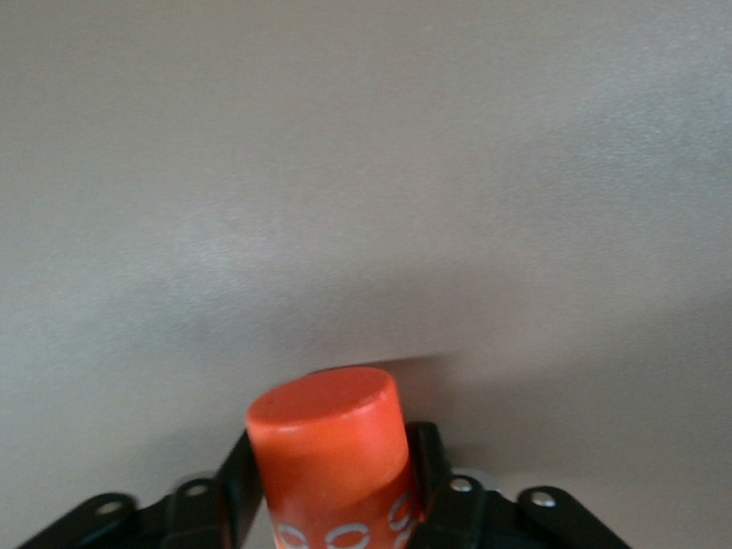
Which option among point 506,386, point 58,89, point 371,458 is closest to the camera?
point 371,458

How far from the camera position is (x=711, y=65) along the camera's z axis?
12.1 cm

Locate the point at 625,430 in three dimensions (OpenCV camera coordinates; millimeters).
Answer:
(80, 47, 137)

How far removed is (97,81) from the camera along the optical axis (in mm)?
160

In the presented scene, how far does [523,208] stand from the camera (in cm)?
13.5

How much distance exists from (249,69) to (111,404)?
139 millimetres

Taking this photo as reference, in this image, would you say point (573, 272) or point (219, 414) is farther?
point (219, 414)

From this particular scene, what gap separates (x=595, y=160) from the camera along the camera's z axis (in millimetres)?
130

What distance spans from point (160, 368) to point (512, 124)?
0.152 metres

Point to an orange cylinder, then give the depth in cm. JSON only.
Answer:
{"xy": [332, 440], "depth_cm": 11.7}

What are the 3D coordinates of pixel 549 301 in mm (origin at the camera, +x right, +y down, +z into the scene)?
(56, 7, 137)

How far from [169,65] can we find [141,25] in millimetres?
18

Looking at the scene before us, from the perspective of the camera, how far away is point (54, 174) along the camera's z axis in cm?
16.9

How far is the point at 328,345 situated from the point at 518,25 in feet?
0.382

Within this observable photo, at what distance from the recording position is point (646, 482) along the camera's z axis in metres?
0.137

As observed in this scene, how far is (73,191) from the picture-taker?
0.168 meters

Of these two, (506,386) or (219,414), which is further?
(219,414)

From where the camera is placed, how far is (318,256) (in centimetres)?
15.1
